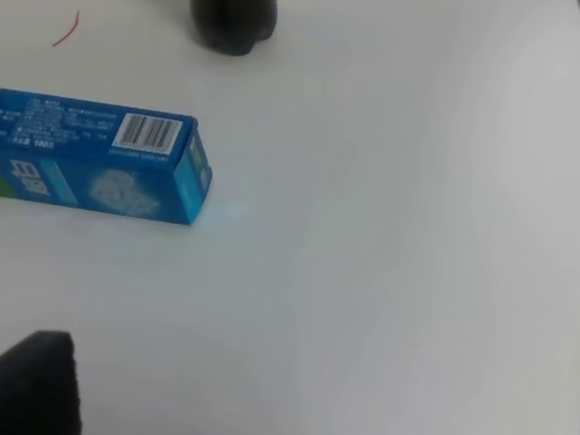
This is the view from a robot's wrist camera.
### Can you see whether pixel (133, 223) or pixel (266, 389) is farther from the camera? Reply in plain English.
Ranking pixel (133, 223) and pixel (266, 389) by depth, the farther comes out as pixel (133, 223).

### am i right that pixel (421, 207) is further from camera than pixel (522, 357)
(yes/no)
yes

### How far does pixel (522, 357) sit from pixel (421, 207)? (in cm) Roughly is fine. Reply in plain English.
The actual distance between pixel (421, 207) and pixel (522, 357) is close to 11 cm.

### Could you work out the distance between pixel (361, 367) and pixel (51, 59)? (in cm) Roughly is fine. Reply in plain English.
The Euclidean distance from pixel (361, 367) to pixel (51, 59) measures 33 cm.

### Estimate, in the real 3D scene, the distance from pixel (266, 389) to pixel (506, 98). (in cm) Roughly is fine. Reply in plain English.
As the crow flies, pixel (266, 389) to pixel (506, 98) is 27 cm.

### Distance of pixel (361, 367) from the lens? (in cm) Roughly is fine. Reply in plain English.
From the lens, pixel (361, 367) is about 39 cm away.

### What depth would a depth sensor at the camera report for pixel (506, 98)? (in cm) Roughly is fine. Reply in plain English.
The photo places pixel (506, 98) at a depth of 49 cm.

